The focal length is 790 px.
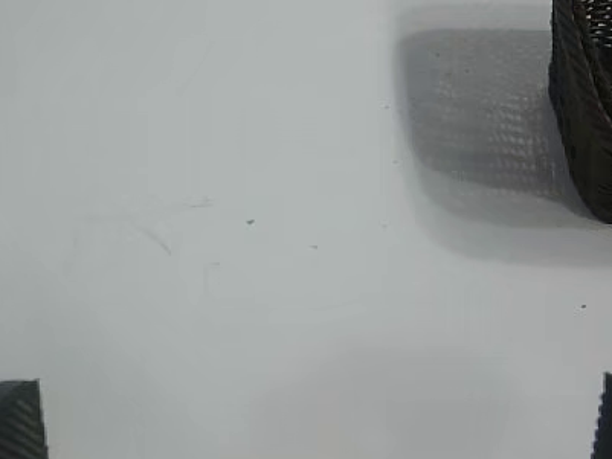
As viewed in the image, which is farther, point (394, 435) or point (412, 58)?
point (412, 58)

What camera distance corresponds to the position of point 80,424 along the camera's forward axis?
37.3cm

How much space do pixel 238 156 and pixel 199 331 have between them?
0.13 metres

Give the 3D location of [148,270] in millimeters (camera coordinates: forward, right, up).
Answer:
(433, -86, -23)

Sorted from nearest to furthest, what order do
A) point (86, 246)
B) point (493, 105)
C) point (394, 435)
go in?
point (394, 435) < point (86, 246) < point (493, 105)

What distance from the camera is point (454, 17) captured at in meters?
0.58

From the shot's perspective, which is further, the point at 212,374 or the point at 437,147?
the point at 437,147

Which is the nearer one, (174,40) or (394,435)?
(394,435)

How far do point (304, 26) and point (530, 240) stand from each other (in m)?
0.23

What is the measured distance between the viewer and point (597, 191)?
0.44m

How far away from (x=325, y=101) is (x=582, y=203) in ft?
0.58

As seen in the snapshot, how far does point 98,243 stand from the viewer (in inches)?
17.46

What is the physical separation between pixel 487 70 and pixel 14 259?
33.0 cm

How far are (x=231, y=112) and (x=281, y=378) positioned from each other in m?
0.20

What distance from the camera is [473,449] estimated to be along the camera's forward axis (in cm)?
36.9

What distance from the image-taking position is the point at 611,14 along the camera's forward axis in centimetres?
53.9

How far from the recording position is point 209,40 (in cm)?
55.9

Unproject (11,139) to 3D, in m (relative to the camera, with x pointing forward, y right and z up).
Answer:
(0.494, -0.181, 0.055)

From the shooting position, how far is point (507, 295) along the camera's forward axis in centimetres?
42.7

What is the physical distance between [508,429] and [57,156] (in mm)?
306

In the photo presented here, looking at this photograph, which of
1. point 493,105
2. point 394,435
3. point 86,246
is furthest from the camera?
point 493,105

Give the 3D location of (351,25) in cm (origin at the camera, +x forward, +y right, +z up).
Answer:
(57.4, 3.3, 14.8)

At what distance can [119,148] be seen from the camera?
49.1 cm
